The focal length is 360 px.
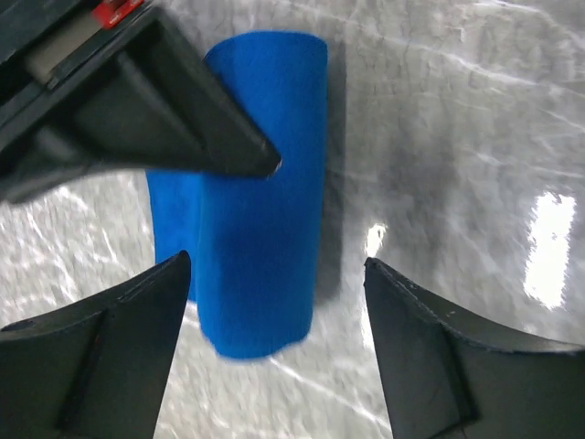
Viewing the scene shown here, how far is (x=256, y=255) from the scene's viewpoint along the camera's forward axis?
0.165 m

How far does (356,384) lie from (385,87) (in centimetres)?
17.2

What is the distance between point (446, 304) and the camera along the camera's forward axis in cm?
9.6

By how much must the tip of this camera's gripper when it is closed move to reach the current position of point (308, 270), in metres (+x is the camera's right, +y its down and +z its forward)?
(0.014, 0.006, 0.028)

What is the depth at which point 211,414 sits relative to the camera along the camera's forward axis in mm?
267

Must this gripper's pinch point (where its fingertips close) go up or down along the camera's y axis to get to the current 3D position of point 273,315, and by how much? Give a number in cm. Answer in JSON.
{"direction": "down", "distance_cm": 2.6}

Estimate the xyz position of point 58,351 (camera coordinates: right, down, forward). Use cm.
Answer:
(-4.3, 2.4, 6.6)

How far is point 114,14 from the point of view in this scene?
5.07 inches

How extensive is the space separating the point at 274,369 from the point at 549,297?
6.44 inches

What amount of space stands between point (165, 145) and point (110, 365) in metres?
0.093

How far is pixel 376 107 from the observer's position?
0.189 m

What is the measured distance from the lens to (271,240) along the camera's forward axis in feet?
0.544

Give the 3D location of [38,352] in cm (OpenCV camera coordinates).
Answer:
(-4.3, 2.2, 6.1)

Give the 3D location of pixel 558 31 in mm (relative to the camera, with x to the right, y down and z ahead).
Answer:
(116, -82, 154)

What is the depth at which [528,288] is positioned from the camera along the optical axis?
172mm

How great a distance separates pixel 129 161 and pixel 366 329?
154 mm

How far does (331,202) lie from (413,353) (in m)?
0.124

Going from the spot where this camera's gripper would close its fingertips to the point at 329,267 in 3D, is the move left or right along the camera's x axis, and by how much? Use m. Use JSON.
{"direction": "right", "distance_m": 0.029}

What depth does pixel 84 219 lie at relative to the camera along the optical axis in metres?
0.295

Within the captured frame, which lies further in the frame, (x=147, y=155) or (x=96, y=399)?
(x=147, y=155)

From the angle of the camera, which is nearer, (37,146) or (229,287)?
(37,146)

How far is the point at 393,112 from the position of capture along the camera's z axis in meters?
0.186

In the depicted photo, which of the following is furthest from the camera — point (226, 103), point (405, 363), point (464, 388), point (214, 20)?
point (214, 20)

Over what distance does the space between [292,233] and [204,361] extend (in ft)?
0.492

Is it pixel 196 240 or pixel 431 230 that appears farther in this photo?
pixel 196 240

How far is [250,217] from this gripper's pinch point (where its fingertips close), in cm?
2.8

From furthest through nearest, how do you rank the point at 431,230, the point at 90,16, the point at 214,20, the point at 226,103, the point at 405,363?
the point at 214,20, the point at 431,230, the point at 226,103, the point at 90,16, the point at 405,363
